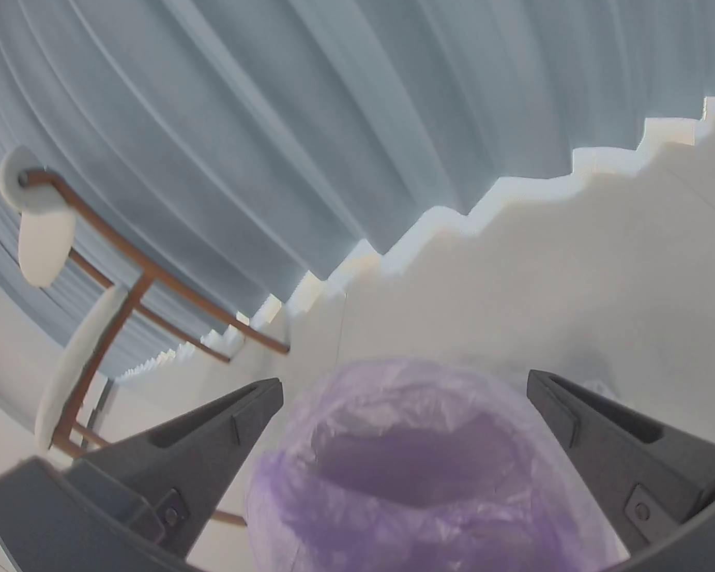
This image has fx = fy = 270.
pixel (184, 214) depth ... 63 cm
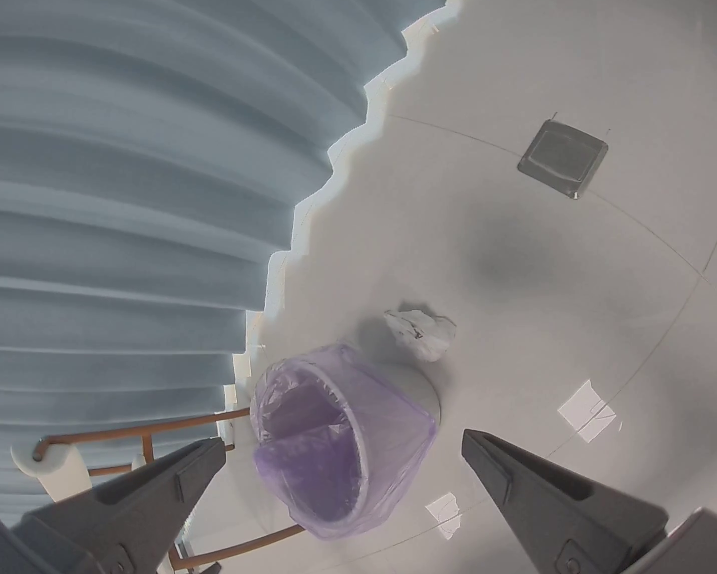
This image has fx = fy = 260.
pixel (396, 103) depth ... 57 cm
